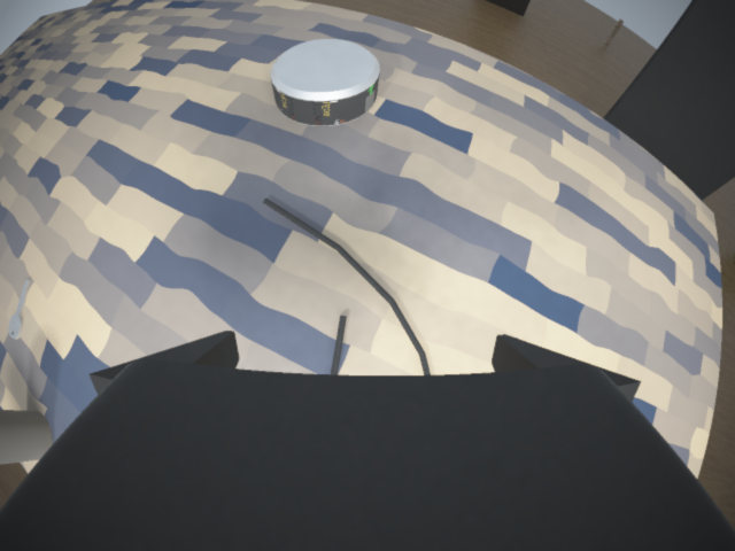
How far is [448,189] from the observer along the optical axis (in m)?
0.22

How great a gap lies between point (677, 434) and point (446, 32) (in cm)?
206.3

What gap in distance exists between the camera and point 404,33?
0.946 feet

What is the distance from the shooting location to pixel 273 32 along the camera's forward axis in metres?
0.28

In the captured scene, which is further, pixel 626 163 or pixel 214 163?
pixel 626 163

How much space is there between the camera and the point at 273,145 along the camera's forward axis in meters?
0.23

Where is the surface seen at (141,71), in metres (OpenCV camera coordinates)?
(-0.254, -0.229, 0.257)

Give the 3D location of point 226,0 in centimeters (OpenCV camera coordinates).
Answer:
(-19.5, -38.1, 31.2)

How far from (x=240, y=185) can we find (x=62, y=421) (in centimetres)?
22.4

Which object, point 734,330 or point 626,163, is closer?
point 626,163

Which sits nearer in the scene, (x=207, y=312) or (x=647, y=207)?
(x=207, y=312)

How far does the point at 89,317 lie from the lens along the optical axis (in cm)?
17.4

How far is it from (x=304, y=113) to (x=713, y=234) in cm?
48.4

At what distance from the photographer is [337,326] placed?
0.19 meters

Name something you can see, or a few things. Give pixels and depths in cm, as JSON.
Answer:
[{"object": "can", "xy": [325, 82], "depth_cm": 20.5}, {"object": "key", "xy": [16, 317], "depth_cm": 16.2}, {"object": "cylinder", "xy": [36, 431], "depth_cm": 12.7}]

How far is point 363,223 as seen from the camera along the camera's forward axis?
8.21 inches

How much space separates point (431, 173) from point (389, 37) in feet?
0.62

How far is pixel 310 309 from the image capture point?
7.43 inches
